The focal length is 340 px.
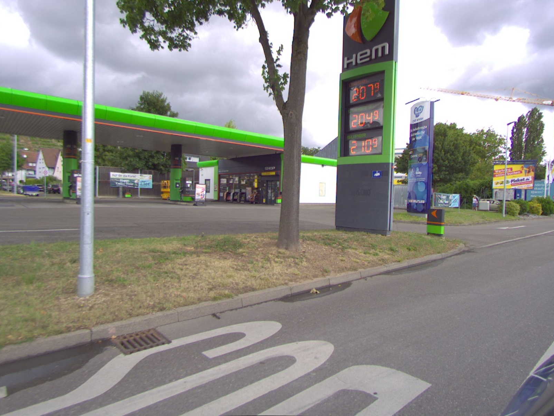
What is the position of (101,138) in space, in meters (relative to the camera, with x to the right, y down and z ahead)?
(-13.04, -4.96, 25.11)

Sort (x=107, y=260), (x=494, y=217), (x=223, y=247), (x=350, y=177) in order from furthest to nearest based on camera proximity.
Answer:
(x=494, y=217), (x=350, y=177), (x=223, y=247), (x=107, y=260)

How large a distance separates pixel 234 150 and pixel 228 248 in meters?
23.7

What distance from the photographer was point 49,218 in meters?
11.3

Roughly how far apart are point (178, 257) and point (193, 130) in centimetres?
1771

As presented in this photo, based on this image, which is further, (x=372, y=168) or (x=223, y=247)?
(x=372, y=168)

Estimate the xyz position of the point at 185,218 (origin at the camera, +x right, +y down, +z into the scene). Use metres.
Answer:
(-3.69, 0.41, 13.69)

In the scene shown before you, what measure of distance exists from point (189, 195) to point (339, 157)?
50.9ft

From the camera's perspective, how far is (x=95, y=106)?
4.40 m

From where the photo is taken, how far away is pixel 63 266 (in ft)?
17.8

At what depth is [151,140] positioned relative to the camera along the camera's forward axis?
25.4m

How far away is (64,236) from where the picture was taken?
8156mm

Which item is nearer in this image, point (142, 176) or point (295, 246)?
point (295, 246)

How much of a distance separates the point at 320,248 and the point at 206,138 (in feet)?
59.8

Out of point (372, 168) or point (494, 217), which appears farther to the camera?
point (494, 217)

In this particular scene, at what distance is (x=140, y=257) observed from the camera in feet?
20.2

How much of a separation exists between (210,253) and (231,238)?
1579 mm

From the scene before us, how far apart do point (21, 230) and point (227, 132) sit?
17.1 m

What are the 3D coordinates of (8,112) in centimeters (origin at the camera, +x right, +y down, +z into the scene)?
(-1372, -470, 1706)

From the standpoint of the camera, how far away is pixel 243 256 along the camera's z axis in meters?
7.05

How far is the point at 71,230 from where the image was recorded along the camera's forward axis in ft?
29.4

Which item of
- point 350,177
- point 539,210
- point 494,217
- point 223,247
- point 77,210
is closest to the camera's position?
point 223,247

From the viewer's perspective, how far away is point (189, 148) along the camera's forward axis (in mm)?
29892
